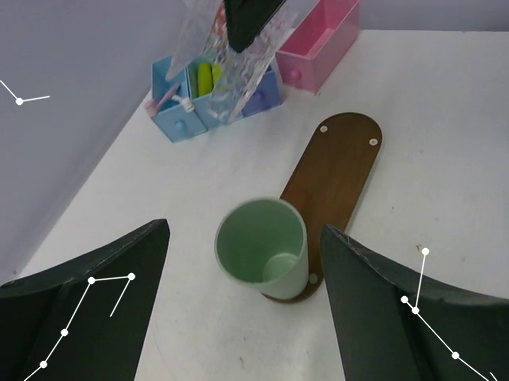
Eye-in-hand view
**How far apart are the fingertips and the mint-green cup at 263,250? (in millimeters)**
Roughly 240 mm.

